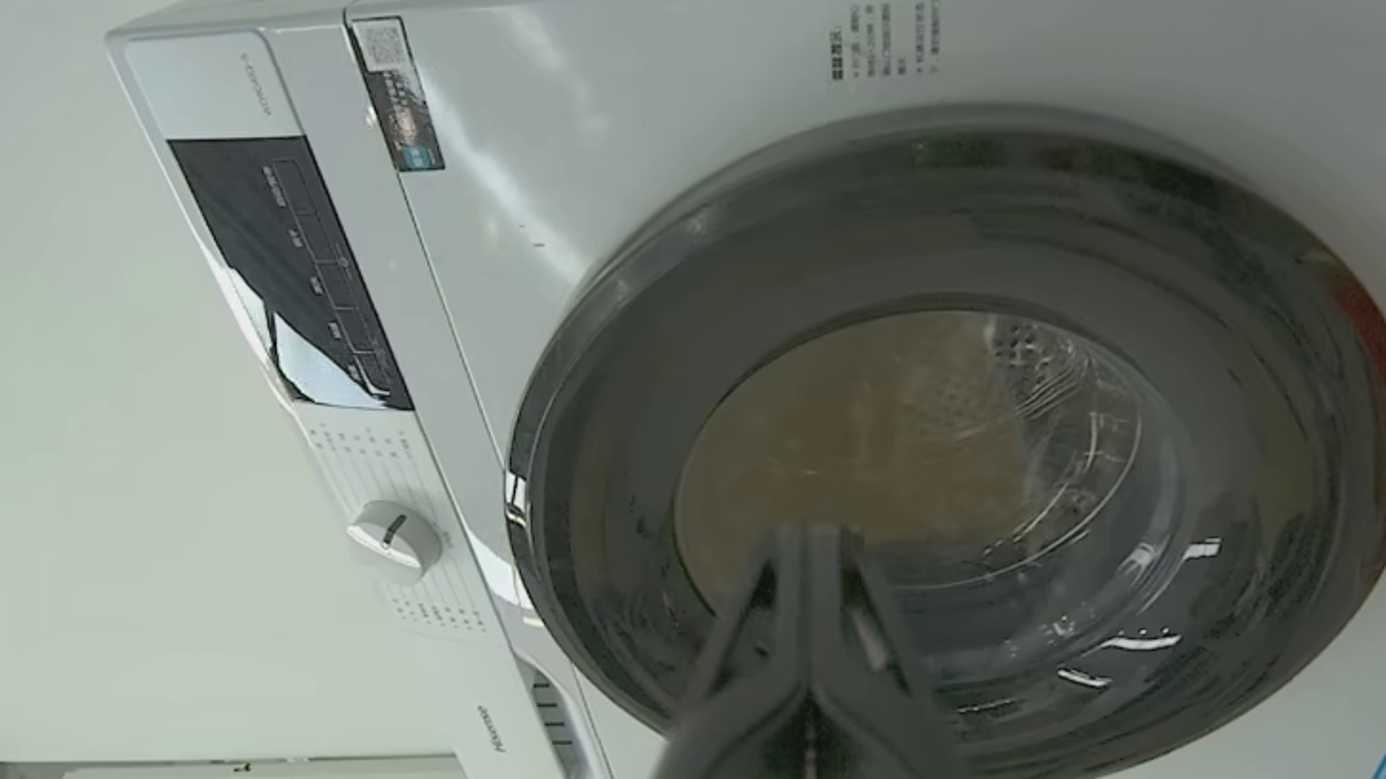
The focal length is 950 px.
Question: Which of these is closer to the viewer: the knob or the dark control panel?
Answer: The dark control panel

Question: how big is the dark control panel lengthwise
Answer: Around 14.8 centimeters

